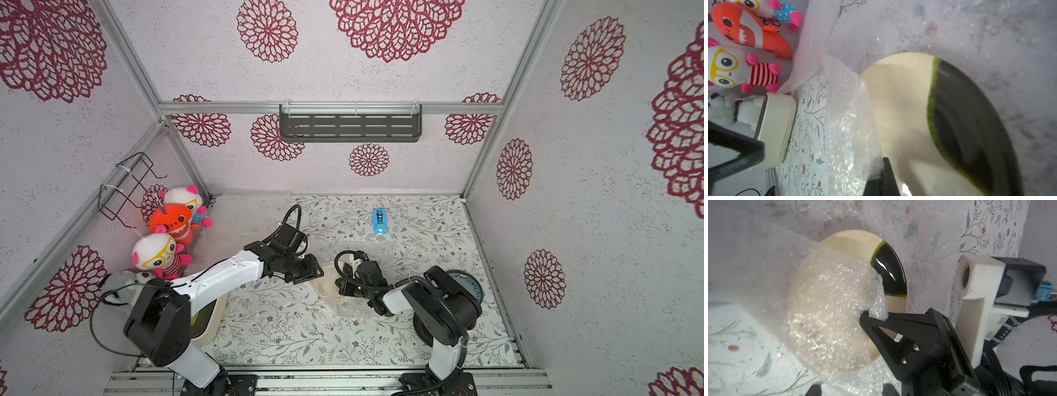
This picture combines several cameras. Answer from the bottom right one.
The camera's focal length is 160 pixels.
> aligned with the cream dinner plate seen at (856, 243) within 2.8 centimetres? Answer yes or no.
no
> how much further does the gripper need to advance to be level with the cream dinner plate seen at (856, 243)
It's 12 centimetres.
